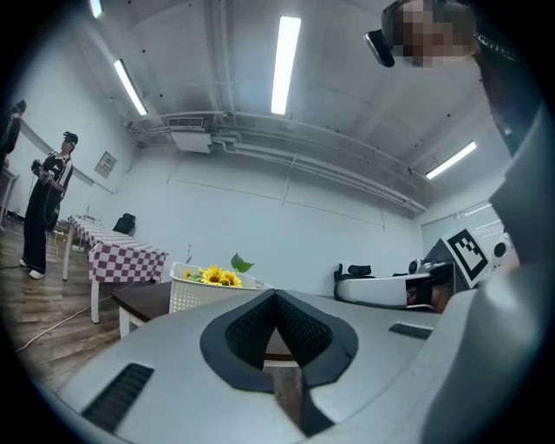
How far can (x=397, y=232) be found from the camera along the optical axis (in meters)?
2.57

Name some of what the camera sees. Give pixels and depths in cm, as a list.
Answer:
- basket (192,295): 27.5 cm

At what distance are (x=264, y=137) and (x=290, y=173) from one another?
1000 mm

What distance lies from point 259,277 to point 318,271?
3.297ft

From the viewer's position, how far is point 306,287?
2.02m

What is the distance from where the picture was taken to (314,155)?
2629 millimetres

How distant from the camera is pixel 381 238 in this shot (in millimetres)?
2449

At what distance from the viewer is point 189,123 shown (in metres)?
1.75

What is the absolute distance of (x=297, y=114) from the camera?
209.0 cm

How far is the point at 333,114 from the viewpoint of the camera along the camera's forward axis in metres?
1.98

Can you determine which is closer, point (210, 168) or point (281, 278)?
point (281, 278)

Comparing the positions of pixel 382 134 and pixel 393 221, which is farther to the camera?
pixel 393 221

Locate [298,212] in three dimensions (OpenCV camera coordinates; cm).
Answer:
(40.4, -16.7, 239.9)

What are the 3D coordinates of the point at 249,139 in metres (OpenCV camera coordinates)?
(-0.593, -1.777, 2.496)

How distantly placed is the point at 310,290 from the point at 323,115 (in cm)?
323.1

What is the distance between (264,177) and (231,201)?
81.7 cm

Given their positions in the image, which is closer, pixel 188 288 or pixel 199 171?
pixel 188 288

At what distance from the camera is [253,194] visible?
241.0cm
